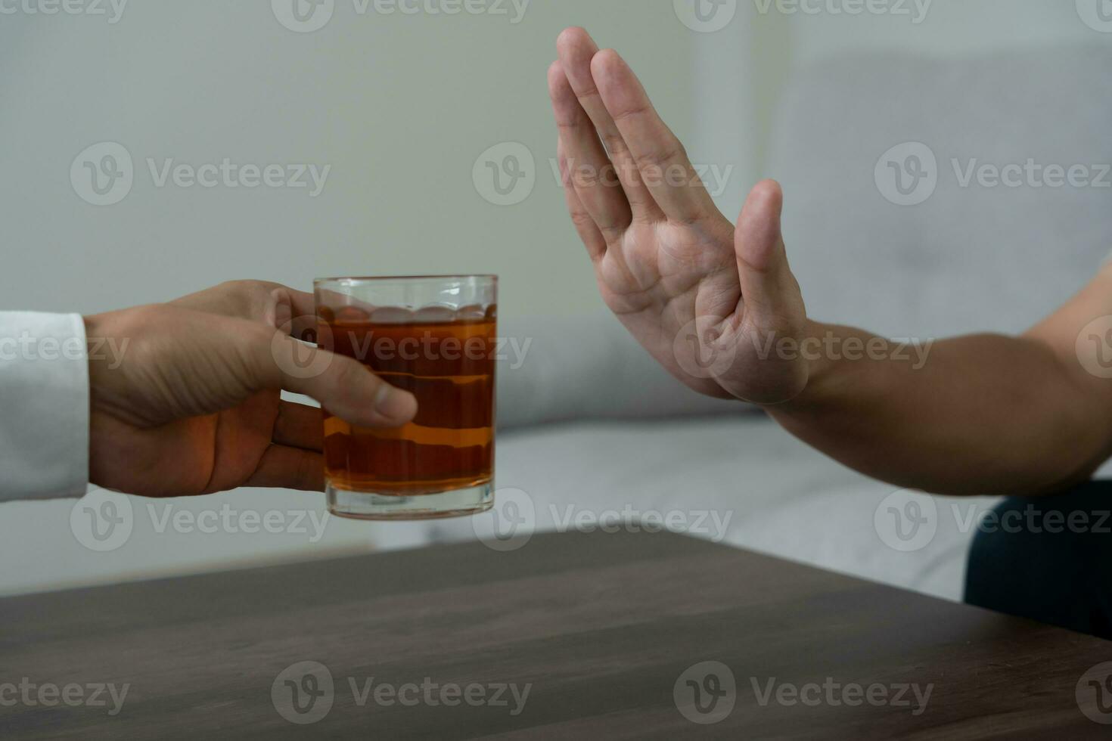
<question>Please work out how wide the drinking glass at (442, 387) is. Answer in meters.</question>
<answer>roughly 0.066 meters</answer>
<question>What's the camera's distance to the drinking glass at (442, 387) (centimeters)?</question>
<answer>About 65.9 centimeters from the camera.</answer>
